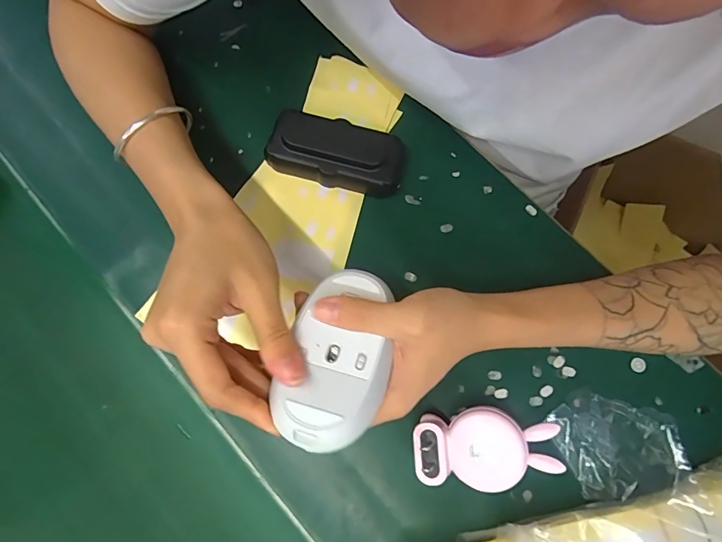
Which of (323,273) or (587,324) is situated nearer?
(587,324)

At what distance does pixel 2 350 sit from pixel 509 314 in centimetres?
53.0

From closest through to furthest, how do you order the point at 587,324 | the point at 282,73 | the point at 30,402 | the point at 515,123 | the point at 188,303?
the point at 188,303 → the point at 587,324 → the point at 515,123 → the point at 282,73 → the point at 30,402

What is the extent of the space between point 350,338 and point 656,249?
981mm

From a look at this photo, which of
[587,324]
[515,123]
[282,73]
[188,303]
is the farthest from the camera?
[282,73]

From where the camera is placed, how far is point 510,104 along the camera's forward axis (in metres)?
0.292

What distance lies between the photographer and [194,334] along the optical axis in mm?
201

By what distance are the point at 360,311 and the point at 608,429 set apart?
0.195 metres

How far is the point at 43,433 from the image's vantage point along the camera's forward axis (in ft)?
1.727

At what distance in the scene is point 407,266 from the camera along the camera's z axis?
336mm

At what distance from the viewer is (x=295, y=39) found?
381mm

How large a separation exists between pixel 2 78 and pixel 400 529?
51.9 centimetres

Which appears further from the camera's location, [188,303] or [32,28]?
[32,28]

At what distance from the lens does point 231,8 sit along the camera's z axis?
1.279 ft

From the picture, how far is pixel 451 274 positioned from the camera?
0.332 m

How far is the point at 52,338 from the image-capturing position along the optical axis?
1.648ft

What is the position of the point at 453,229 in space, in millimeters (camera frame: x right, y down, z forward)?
(74, -34, 341)

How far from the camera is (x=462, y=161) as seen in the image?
0.354 m

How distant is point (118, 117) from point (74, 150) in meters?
0.147

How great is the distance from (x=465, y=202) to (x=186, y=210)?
8.40 inches

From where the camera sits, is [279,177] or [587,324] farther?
[279,177]

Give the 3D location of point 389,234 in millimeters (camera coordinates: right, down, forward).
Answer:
(23, -30, 343)

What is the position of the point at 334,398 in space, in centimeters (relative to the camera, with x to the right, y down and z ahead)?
(-1.3, 6.5, 21.7)
